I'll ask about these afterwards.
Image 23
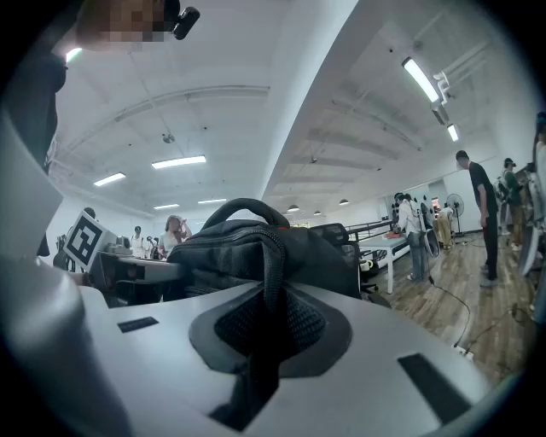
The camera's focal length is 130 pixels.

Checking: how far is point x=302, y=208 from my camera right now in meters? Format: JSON {"answer_m": 7.02}
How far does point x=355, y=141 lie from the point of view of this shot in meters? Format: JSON {"answer_m": 3.35}
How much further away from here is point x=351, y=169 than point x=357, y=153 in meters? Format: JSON {"answer_m": 1.27}
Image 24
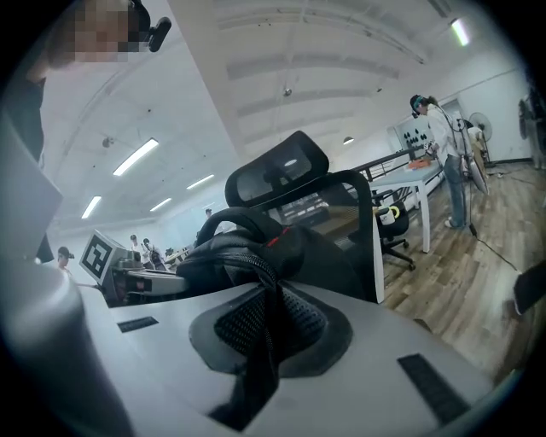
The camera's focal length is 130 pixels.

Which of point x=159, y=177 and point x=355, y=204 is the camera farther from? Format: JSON {"answer": "point x=159, y=177"}
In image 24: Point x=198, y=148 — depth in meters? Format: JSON {"answer_m": 3.67}
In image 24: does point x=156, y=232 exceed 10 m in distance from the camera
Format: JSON {"answer": false}
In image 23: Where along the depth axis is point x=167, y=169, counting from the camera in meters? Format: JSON {"answer_m": 3.47}
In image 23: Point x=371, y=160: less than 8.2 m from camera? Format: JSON {"answer": true}
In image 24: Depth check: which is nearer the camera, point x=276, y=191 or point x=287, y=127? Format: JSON {"answer": "point x=276, y=191"}
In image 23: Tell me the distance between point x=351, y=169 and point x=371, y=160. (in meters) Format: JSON {"answer_m": 1.01}
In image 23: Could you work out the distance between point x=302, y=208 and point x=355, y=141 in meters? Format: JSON {"answer_m": 4.24}
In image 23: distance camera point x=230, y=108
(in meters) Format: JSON {"answer_m": 2.07}
